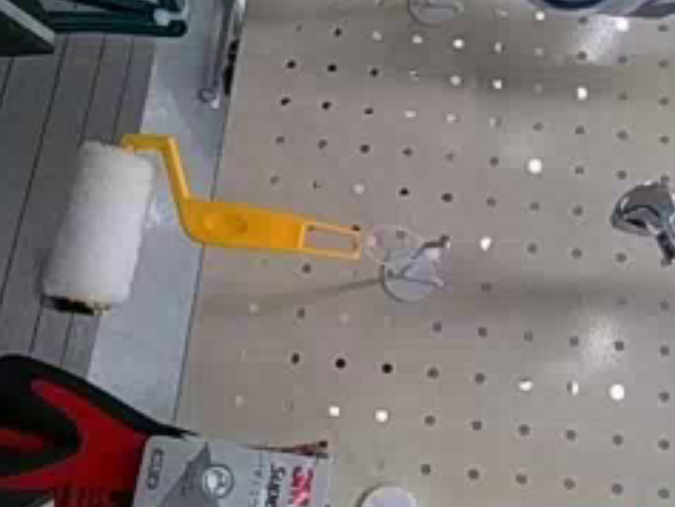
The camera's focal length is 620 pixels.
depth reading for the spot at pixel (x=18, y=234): 676 millimetres.
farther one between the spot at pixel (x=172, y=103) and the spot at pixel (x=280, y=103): The spot at pixel (x=172, y=103).
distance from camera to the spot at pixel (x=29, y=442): 279 millimetres.
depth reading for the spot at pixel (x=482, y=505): 359 millimetres.
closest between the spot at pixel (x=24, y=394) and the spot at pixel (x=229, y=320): The spot at pixel (x=24, y=394).
